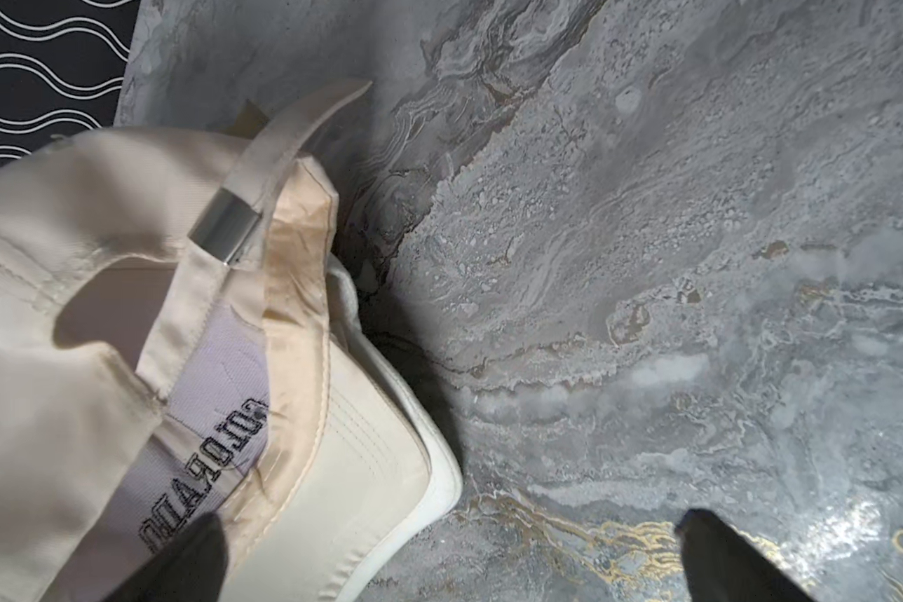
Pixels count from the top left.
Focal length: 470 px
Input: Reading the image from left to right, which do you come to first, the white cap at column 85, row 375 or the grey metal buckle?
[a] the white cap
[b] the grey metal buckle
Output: a
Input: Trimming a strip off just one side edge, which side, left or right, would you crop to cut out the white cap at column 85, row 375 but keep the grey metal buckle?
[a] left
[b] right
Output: a
